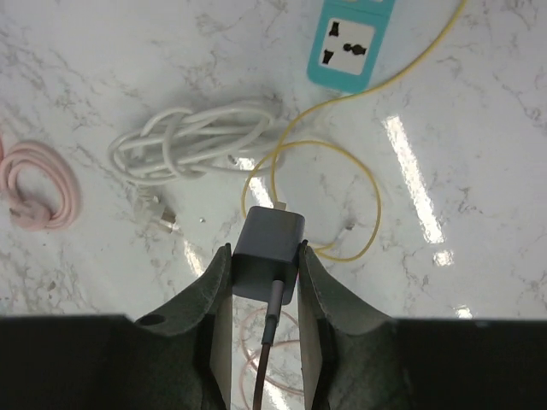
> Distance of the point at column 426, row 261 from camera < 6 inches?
Nope.
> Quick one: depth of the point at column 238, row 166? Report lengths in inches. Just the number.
13.3
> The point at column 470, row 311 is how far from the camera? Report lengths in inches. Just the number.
13.1
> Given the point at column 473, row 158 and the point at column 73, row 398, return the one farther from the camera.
point at column 473, row 158
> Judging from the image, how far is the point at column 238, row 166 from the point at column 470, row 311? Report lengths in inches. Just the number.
10.8
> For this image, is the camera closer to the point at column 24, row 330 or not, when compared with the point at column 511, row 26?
Yep.
